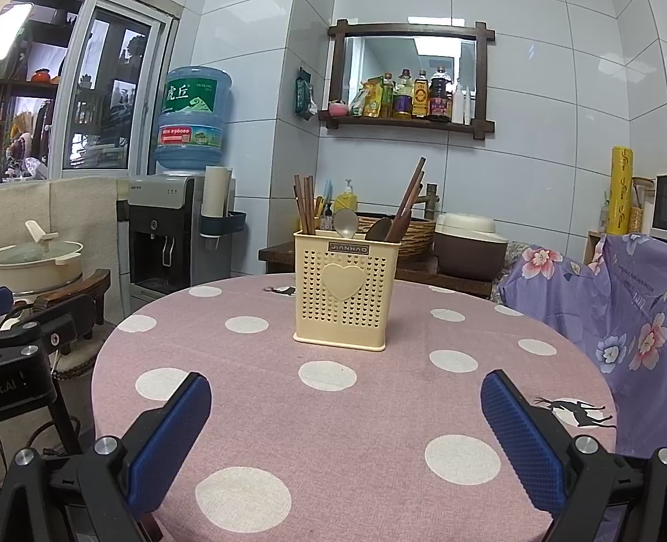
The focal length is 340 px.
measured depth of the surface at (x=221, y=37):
45.9 inches
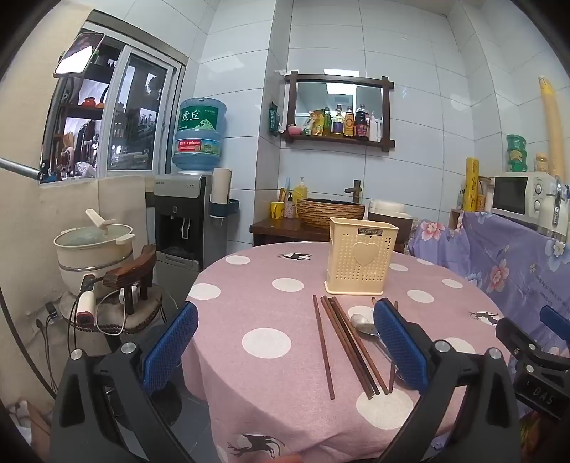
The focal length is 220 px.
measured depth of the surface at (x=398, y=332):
3.1 inches
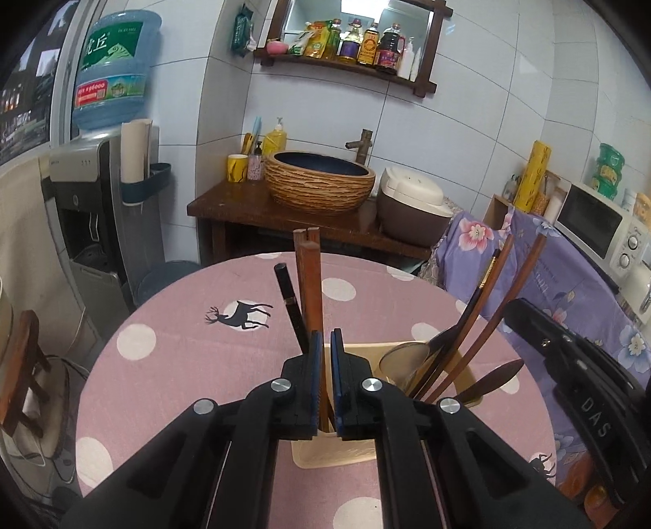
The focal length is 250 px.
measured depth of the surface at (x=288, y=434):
2.6 inches
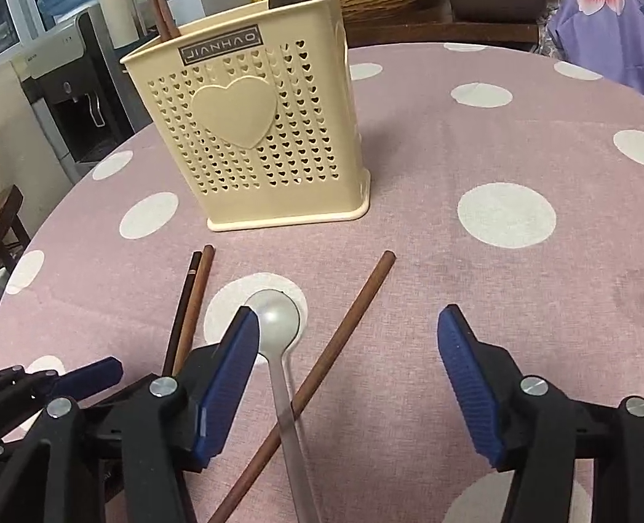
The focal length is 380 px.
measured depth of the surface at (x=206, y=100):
8.4 inches
